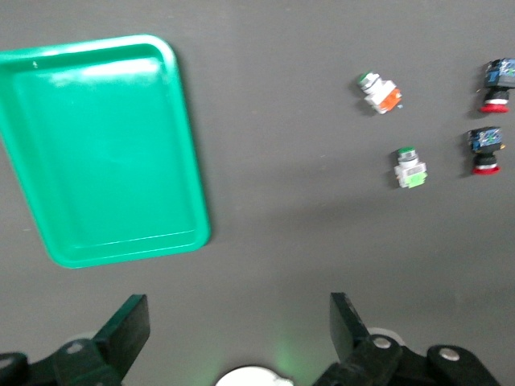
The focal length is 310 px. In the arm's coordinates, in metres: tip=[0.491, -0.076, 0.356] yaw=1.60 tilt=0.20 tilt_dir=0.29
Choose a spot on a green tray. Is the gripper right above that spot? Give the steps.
Green tray: at (95, 132)
Where the gripper would land: (241, 173)
Gap right in the image ≈ -0.221 m
Gap up in the image ≈ 0.074 m
Image right, in the arm's axes = (cos(yaw), sin(yaw)) = (cos(1.60), sin(1.60)) = (-0.029, 1.000)
Image up, in the arm's axes = (-sin(yaw), cos(yaw)) = (-1.000, -0.029)
Move = gap right * image right + gap up * image up = -0.221 * (-0.029, 1.000) + 0.074 * (-1.000, -0.029) = (-0.068, -0.223) m
Target = tip + move = (0.491, -0.076) + (-0.068, -0.223) = (0.423, -0.299) m
Distance to move = sqrt((-0.068)^2 + (-0.223)^2) = 0.233 m
Lined up (within 0.02 m)? 0.233 >= 0.02, so no
